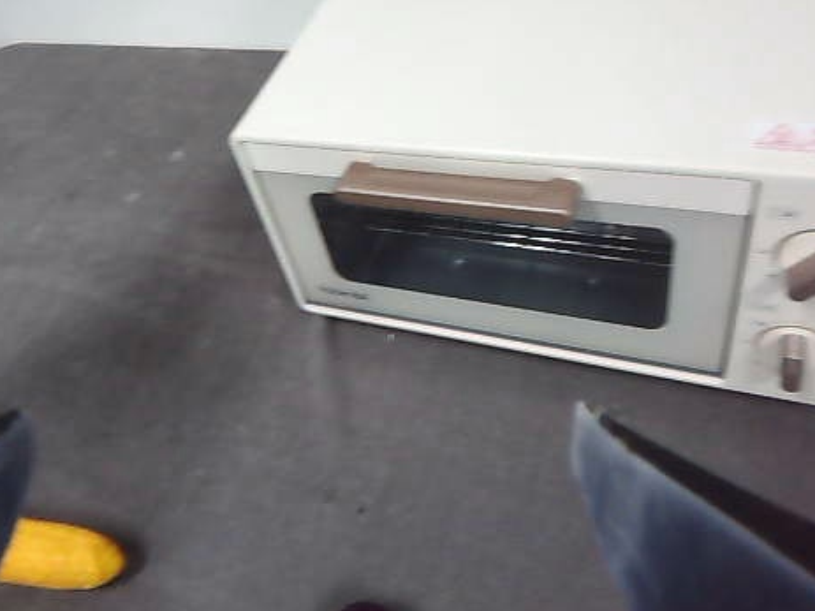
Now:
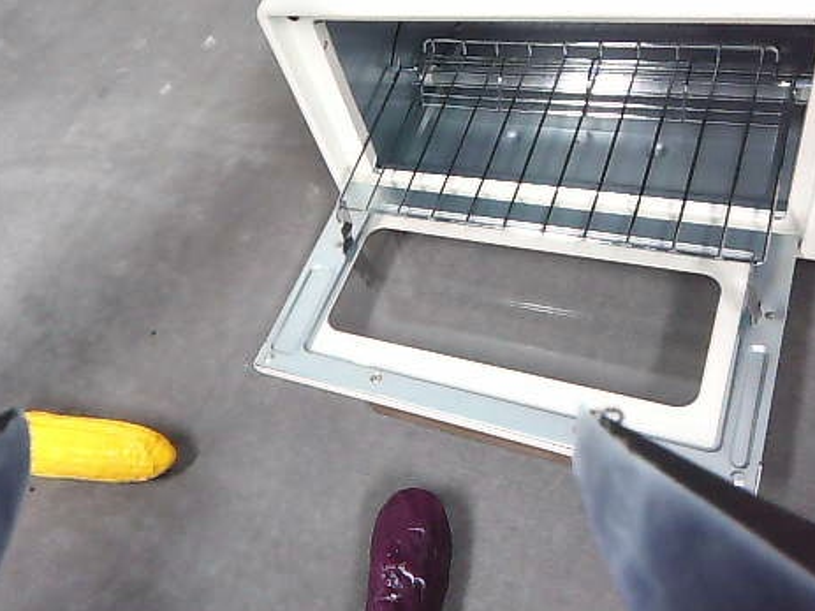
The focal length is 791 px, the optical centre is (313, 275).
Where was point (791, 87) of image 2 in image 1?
hidden
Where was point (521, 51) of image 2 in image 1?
hidden
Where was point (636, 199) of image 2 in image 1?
[572, 321]
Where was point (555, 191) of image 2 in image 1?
[499, 309]
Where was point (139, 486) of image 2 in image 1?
[85, 594]
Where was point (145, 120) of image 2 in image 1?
[110, 226]
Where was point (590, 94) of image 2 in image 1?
[528, 229]
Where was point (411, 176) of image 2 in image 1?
[367, 292]
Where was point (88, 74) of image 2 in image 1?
[57, 179]
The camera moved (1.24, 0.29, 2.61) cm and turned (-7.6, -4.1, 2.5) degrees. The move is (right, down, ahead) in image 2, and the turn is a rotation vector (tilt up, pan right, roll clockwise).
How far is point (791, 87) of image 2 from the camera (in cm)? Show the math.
Same point in image 1: hidden, so can't triangulate
Estimated depth ≈ 49.3 cm
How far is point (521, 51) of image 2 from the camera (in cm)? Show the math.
Same point in image 1: hidden, so can't triangulate
Estimated depth ≈ 56.8 cm
